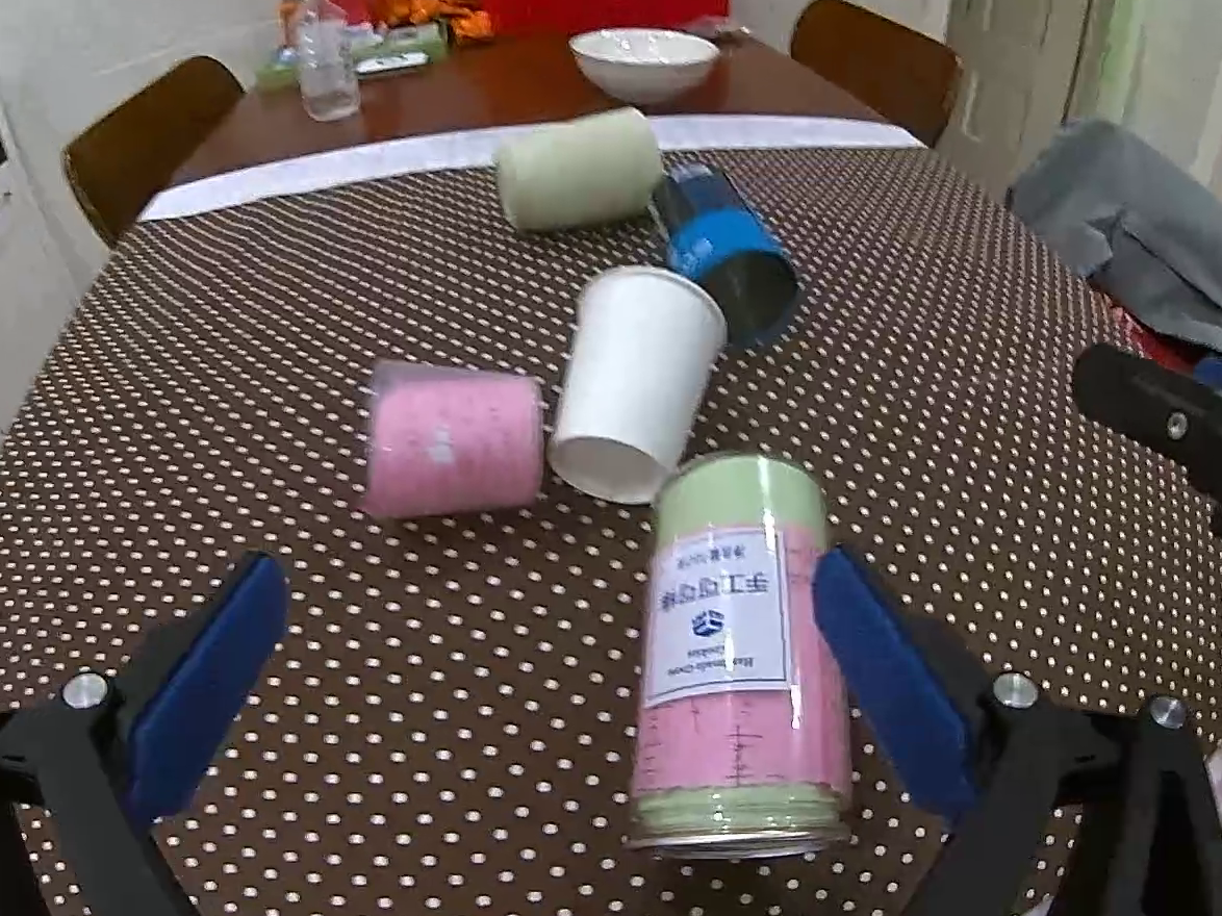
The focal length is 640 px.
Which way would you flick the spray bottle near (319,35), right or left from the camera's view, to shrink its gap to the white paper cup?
right
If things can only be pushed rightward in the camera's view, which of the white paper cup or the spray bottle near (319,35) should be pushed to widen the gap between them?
the white paper cup
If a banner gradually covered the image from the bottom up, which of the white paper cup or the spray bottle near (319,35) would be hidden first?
the white paper cup
